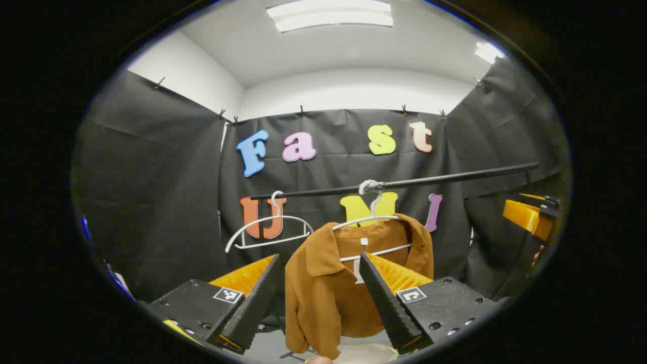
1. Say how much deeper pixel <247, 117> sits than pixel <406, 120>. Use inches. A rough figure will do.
8
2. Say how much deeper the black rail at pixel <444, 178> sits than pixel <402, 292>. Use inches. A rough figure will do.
7
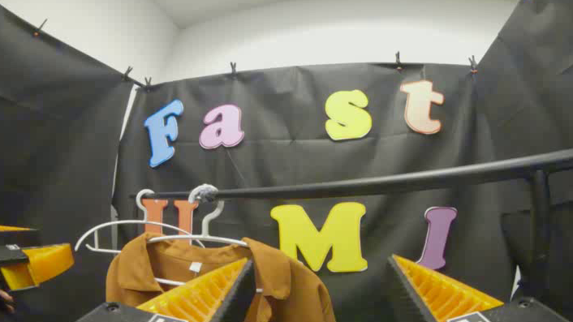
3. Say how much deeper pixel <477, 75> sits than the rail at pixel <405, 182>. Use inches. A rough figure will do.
31
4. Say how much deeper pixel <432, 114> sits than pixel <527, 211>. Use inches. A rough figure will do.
14
